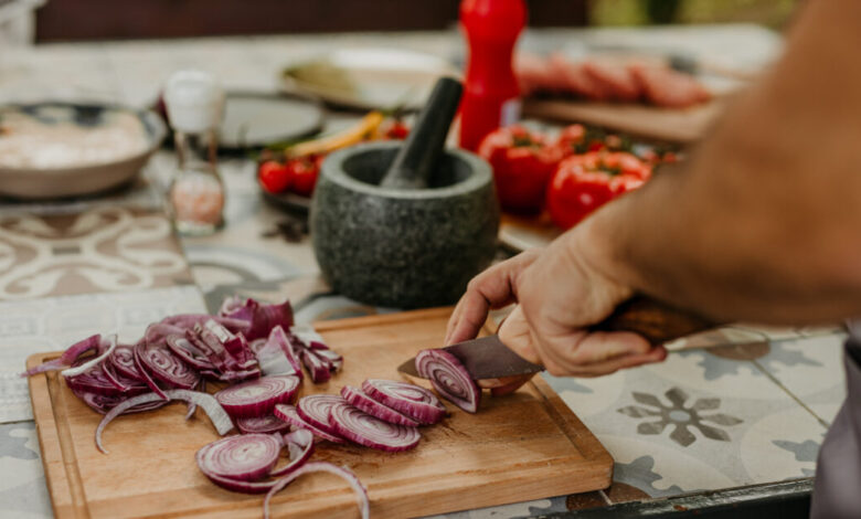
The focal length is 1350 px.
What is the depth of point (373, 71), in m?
1.642
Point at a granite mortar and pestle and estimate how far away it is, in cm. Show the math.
Position in the image: (406, 215)
Endpoints: (353, 297), (461, 87)
Size in pixels = √((461 - 353)² + (297 - 87)²) = 236 px
Actual size ≈ 18.6 cm
Distance from the camera = focal length × actual size / size in pixels = 1350 × 18.6 / 236 = 106.4 cm
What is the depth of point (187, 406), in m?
0.915
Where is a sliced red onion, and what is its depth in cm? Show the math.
Position in the image: (171, 394)
Endpoints: (102, 419), (222, 408)
Size in pixels = √((222 - 102)² + (419 - 408)²) = 121 px
Actual size ≈ 8.1 cm
Distance from the camera = focal length × actual size / size in pixels = 1350 × 8.1 / 121 = 90.4 cm
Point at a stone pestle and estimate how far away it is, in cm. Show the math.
Position in the image: (425, 139)
Endpoints: (401, 188), (456, 80)
Size in pixels = √((456 - 401)² + (188 - 80)²) = 121 px
Actual size ≈ 9.7 cm
Distance from the camera = focal length × actual size / size in pixels = 1350 × 9.7 / 121 = 108.2 cm
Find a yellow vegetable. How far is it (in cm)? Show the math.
Position in the image: (339, 137)
Endpoints: (287, 156), (383, 118)
Size in pixels = √((383 - 287)² + (156 - 118)²) = 103 px
Actual size ≈ 10.5 cm
Distance from the camera = focal length × actual size / size in pixels = 1350 × 10.5 / 103 = 137.6 cm
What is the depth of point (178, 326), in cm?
97.8
